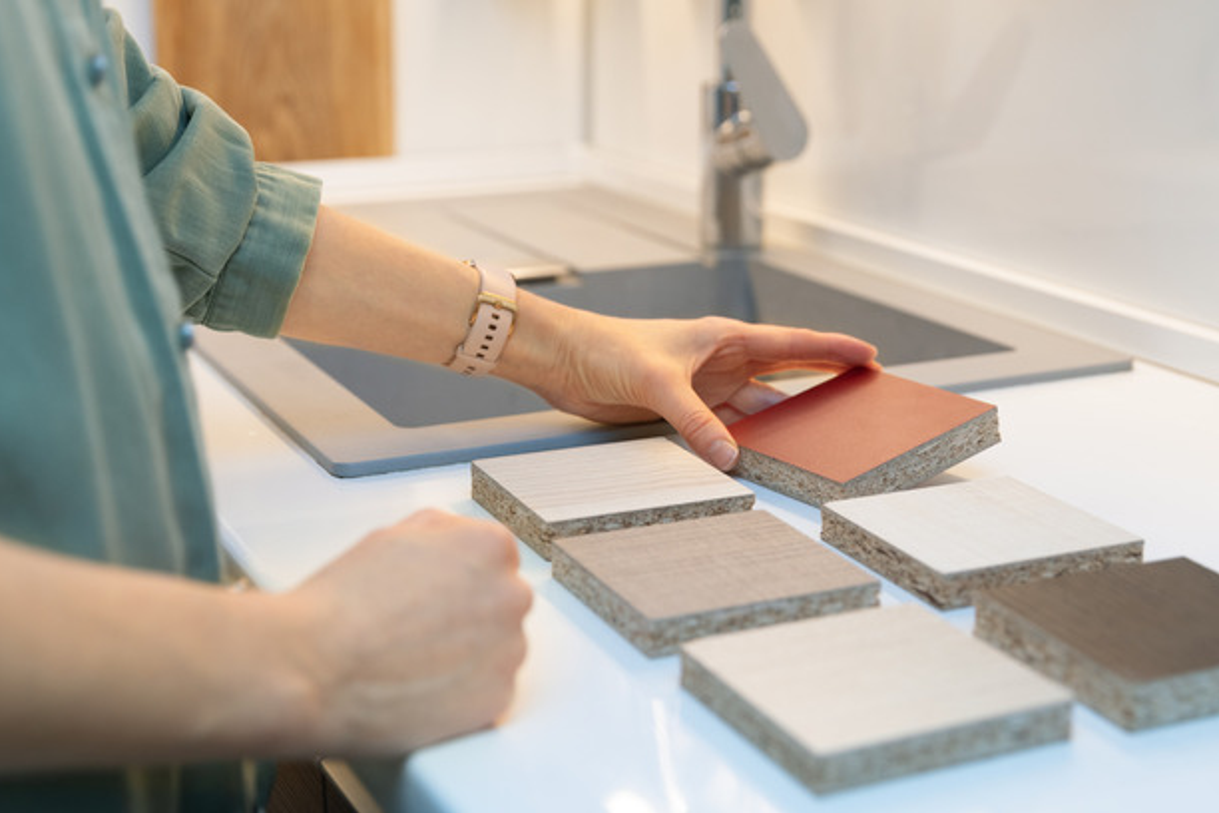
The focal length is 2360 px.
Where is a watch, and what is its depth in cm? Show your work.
Location: (487, 321)
Endpoints: (473, 375), (502, 270)
Apparent size = sqrt((502 - 473)**2 + (375 - 270)**2) = 109 px
True size ~ 5.4 cm
Distance from the camera = focal length * true size / apparent size = 2360 * 5.4 / 109 = 116.9 cm
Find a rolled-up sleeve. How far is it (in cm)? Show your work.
Location: (216, 200)
Endpoints: (112, 12), (279, 327)
Apparent size = sqrt((279 - 112)**2 + (327 - 12)**2) = 357 px
True size ~ 16.6 cm
Distance from the camera = focal length * true size / apparent size = 2360 * 16.6 / 357 = 109.7 cm
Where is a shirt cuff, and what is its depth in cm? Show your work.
Location: (267, 254)
Endpoints: (240, 329), (297, 174)
Apparent size = sqrt((297 - 240)**2 + (329 - 174)**2) = 165 px
True size ~ 7.8 cm
Distance from the camera = focal length * true size / apparent size = 2360 * 7.8 / 165 = 111.6 cm
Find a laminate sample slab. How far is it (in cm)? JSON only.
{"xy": [1164, 642], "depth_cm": 88.8}
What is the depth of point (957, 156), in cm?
147.7
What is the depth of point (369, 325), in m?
1.143
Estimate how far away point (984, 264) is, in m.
1.466
